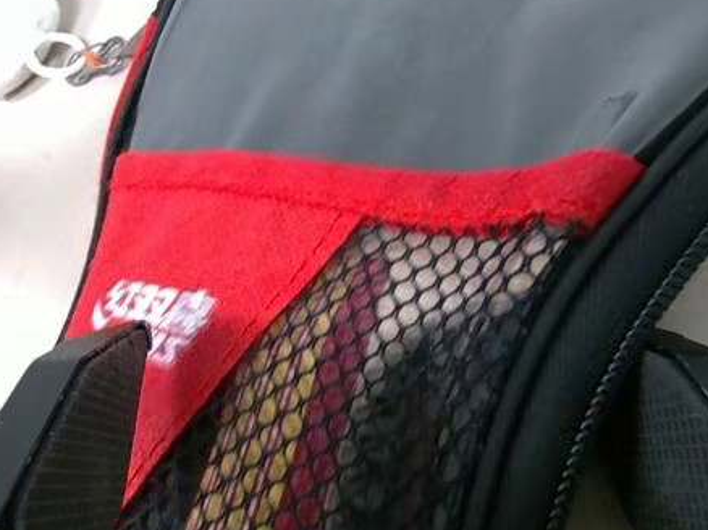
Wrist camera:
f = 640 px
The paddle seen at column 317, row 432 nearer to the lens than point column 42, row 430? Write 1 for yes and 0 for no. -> 0
